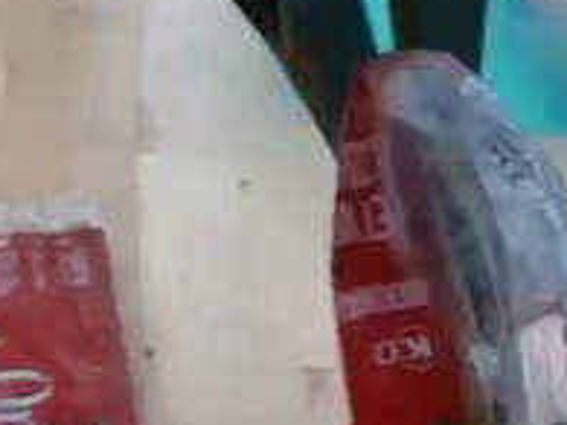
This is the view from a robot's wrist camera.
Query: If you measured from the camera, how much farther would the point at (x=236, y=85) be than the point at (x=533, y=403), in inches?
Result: About 11.6 inches
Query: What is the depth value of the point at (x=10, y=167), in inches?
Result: About 13.2 inches
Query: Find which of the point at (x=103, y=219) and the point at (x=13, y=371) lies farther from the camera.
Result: The point at (x=103, y=219)
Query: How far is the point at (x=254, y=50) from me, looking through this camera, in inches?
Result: About 16.1 inches
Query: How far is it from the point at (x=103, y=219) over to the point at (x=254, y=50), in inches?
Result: About 4.7 inches
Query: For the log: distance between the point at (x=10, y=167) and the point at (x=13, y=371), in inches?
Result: About 3.7 inches
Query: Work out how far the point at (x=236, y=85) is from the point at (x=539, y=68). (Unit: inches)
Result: About 4.7 inches
